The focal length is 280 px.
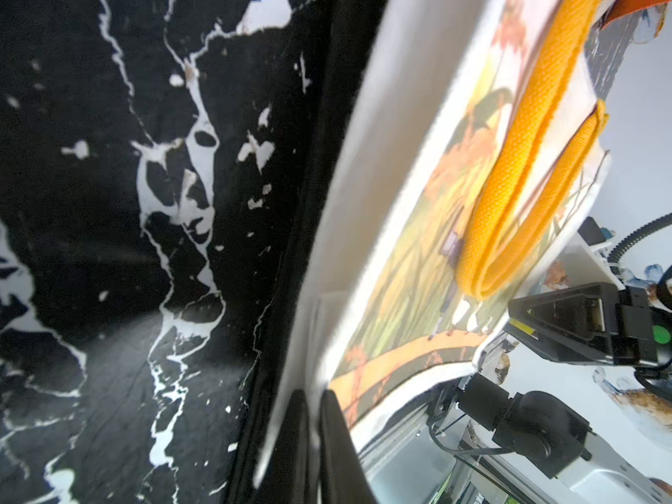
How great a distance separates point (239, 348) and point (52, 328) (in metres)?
0.069

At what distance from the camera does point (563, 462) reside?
0.378 metres

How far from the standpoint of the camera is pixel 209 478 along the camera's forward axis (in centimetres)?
14.8

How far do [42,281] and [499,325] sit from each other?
393mm

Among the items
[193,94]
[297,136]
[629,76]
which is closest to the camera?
[193,94]

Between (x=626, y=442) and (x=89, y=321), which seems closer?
(x=89, y=321)

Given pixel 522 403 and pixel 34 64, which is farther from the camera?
pixel 522 403

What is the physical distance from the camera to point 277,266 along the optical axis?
129 millimetres

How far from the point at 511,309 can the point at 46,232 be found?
36.7 centimetres

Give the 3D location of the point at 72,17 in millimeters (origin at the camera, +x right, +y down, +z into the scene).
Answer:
(-62, -51, 60)

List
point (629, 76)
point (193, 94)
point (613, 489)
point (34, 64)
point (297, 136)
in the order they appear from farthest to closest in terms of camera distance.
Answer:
point (629, 76)
point (613, 489)
point (297, 136)
point (193, 94)
point (34, 64)

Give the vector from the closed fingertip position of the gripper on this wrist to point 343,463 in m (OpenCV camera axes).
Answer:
(0.009, -0.004, -0.031)

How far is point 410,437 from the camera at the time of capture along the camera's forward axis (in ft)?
1.319

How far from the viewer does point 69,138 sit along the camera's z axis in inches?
2.62

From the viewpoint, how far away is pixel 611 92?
59.7cm

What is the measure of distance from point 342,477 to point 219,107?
102 millimetres

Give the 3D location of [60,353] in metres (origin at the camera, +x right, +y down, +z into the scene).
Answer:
(-0.085, 0.029, 0.081)

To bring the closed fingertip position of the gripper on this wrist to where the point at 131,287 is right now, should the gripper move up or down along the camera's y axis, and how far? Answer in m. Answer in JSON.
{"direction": "up", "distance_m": 0.037}

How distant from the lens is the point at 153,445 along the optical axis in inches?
4.56

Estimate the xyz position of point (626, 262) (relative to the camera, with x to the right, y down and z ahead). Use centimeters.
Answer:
(56.0, 1.8, 59.2)

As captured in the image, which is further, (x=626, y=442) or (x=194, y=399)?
(x=626, y=442)

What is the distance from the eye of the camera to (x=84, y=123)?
2.65 inches

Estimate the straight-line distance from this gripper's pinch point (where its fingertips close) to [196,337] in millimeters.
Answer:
55

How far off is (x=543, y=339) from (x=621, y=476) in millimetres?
206

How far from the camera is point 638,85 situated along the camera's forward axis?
0.575 meters

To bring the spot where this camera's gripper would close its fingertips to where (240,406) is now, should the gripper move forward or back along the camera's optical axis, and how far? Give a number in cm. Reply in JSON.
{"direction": "forward", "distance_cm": 4.9}

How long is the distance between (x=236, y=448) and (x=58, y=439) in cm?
8.6
